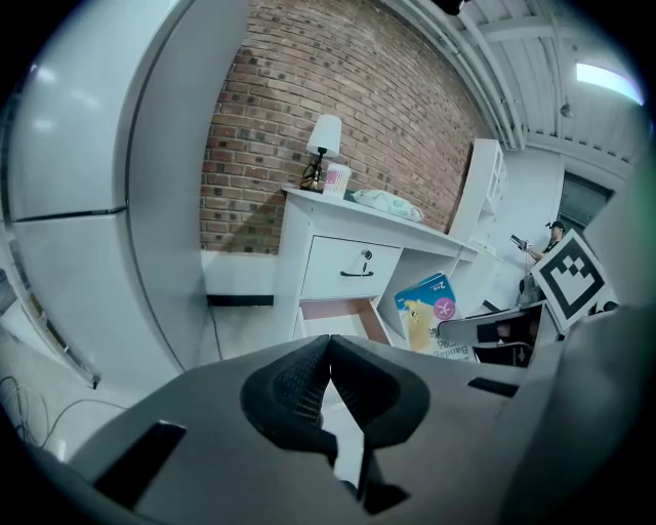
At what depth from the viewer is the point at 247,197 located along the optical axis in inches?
28.96

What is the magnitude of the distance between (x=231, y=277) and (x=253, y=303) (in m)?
0.232

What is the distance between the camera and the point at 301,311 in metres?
0.474

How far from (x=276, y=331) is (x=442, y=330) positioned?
0.859m

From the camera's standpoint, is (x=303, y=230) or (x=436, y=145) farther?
(x=436, y=145)

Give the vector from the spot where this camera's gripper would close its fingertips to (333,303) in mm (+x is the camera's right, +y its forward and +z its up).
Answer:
(3, 435, -95)

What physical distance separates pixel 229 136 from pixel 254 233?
0.533 meters

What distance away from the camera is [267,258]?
2.959 feet

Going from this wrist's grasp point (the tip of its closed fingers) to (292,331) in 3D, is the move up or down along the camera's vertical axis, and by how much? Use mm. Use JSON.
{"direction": "down", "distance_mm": 191}

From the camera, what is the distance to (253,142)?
624mm

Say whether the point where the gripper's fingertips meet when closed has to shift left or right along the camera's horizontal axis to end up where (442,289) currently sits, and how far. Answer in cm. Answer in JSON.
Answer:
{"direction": "right", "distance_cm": 15.0}

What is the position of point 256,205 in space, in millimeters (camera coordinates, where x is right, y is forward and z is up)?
(-403, 774, 307)

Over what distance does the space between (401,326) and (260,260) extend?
3.698ft

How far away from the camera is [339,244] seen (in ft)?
1.328

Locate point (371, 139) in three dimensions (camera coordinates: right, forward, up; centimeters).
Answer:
(27.1, 85.8, 81.0)

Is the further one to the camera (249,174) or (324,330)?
(249,174)

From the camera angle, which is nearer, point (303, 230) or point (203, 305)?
point (303, 230)

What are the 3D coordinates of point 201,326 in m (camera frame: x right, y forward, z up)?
(-0.704, 0.667, -0.354)

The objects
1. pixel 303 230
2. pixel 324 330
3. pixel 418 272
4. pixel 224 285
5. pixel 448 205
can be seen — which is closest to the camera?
pixel 303 230

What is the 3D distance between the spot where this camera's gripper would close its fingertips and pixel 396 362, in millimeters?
56

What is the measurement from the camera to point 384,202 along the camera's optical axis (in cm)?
37.0

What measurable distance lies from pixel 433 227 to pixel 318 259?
1.676 meters

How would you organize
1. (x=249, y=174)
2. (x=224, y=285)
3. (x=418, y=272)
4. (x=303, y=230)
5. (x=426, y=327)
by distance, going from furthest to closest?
(x=418, y=272)
(x=224, y=285)
(x=249, y=174)
(x=303, y=230)
(x=426, y=327)

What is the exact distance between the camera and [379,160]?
0.949 metres

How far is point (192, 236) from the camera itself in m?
0.563

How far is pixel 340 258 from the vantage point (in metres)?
0.428

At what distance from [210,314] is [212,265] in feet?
1.012
